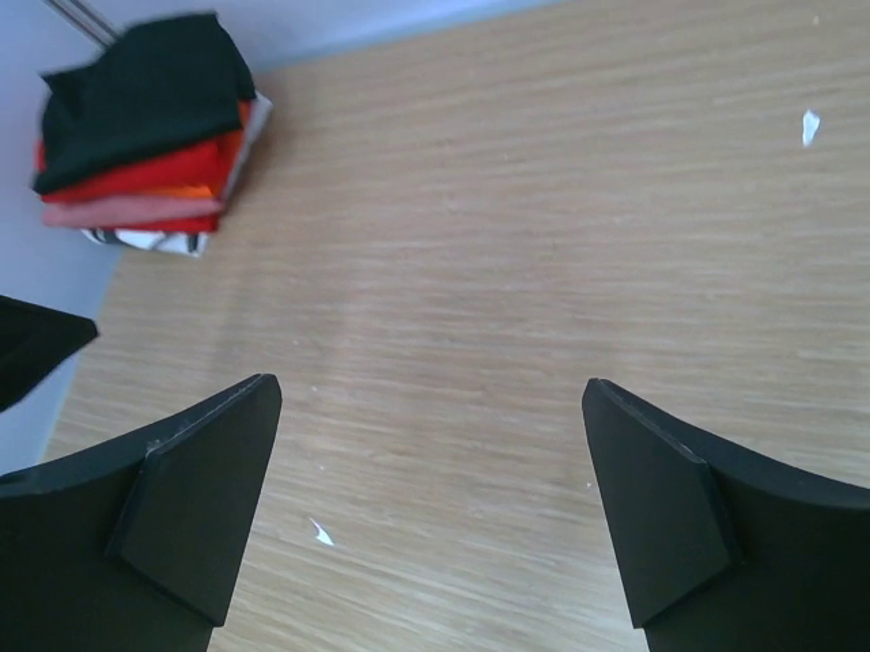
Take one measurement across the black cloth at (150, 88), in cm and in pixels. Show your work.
True size ≈ 24.1 cm
Endpoints: (42, 125), (242, 58)
Size in the image = √((242 − 42)² + (125 − 58)²) = 211 px
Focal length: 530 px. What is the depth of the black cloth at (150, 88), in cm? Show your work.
Depth = focal length × true size / size in the image = 530 × 24.1 / 211 = 60.5 cm
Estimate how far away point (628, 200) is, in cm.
43.7
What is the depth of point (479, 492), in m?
0.411
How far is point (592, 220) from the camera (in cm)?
44.5
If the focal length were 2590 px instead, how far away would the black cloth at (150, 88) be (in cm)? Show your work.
Depth = focal length × true size / size in the image = 2590 × 24.1 / 211 = 295.8 cm
